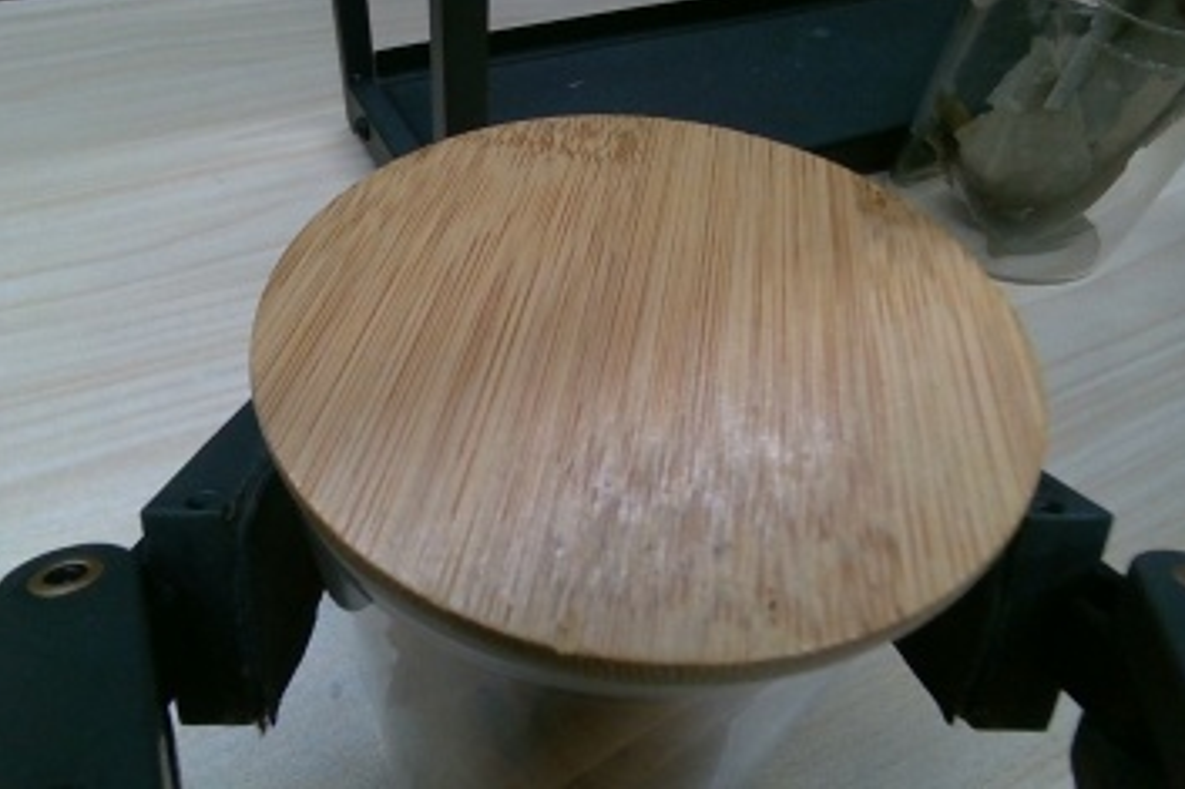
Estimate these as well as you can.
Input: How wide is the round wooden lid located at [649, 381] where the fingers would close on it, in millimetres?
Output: 57 millimetres.
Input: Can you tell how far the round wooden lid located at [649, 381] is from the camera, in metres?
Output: 0.052 metres.
